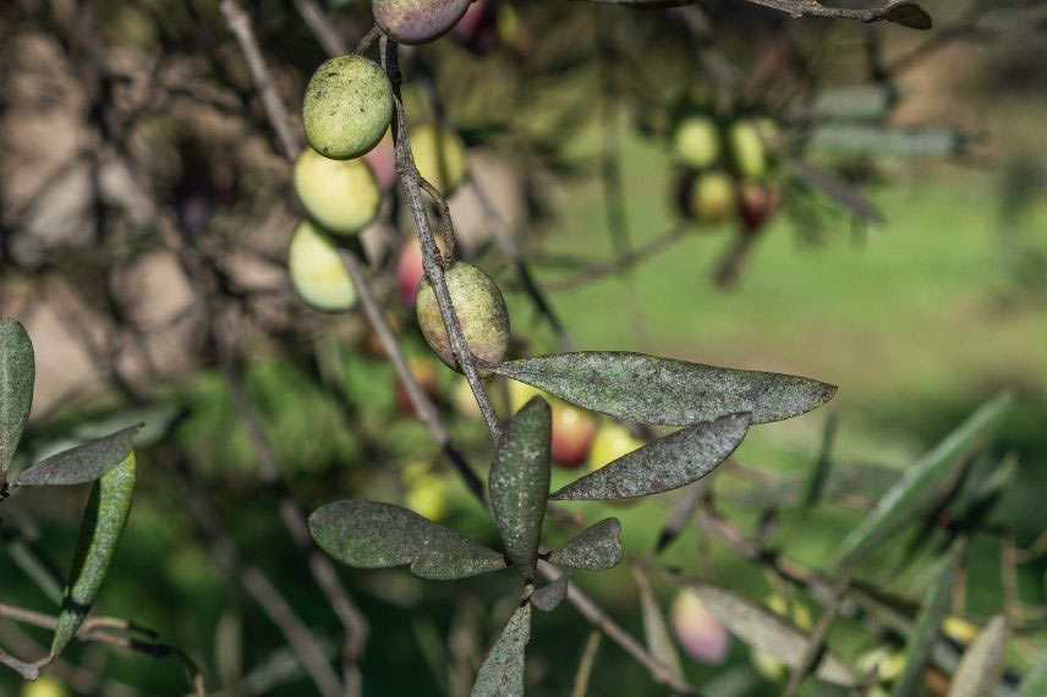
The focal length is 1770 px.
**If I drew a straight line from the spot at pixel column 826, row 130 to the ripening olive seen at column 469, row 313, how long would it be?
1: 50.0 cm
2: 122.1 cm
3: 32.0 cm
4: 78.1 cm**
3

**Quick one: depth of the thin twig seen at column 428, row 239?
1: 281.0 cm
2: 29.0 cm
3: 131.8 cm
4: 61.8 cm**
2

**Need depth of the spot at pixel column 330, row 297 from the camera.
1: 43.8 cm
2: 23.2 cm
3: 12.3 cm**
1

